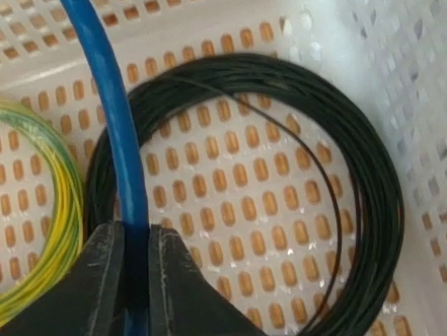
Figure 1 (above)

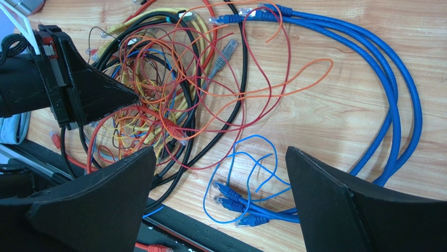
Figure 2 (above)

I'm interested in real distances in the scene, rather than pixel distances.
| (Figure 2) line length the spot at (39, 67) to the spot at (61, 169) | 31 centimeters |
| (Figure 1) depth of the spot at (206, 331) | 9 centimeters |
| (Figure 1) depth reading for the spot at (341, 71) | 30 centimeters |
